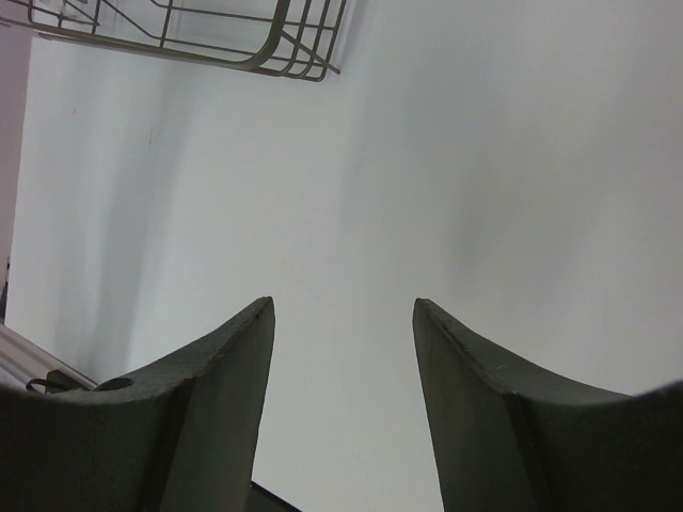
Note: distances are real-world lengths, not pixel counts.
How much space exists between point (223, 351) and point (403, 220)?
0.850 feet

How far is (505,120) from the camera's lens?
30.0cm

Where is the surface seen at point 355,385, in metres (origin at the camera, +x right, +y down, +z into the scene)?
(0.008, 0.111, 0.365)

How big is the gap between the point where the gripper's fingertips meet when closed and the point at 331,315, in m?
0.224

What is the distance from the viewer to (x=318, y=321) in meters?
0.378

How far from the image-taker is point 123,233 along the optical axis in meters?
0.485

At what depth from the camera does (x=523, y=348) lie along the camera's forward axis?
0.997 feet

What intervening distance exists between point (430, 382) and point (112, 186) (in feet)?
1.606

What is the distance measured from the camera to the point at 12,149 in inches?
22.62

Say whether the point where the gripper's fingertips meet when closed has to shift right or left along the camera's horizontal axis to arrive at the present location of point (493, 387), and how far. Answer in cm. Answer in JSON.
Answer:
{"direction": "right", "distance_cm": 2.7}

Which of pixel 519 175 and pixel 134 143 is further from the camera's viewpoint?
pixel 134 143

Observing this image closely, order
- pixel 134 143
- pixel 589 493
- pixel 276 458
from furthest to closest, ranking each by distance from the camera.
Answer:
pixel 134 143
pixel 276 458
pixel 589 493

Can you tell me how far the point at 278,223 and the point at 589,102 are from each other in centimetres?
26.3

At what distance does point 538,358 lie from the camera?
0.984 ft

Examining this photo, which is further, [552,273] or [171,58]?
[171,58]

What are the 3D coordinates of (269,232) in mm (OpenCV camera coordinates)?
(-73, -25, 395)

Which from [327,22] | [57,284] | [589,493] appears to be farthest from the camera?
[57,284]

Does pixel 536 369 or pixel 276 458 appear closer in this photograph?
pixel 536 369

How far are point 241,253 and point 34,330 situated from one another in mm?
390

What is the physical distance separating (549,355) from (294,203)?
0.242 metres

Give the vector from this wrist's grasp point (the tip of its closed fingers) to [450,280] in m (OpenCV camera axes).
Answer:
(0.082, 0.000, 0.174)

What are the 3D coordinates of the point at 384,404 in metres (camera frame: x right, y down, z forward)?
(0.033, 0.125, 0.355)

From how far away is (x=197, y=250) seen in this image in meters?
0.435

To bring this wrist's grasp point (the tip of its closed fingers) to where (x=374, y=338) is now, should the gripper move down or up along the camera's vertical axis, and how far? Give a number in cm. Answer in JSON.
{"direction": "down", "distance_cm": 5.1}

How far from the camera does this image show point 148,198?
18.23 inches

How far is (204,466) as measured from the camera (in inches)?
3.12

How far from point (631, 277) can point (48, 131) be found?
2.165 feet
